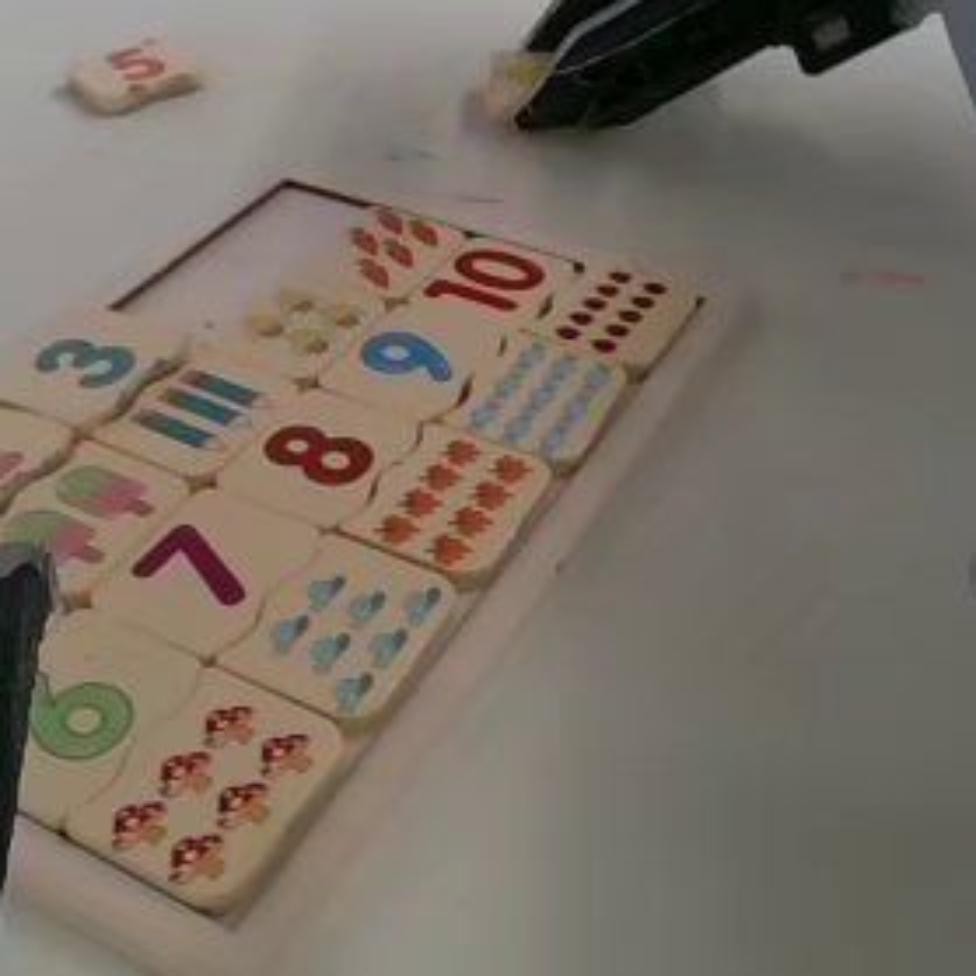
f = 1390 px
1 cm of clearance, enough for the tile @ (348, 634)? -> no
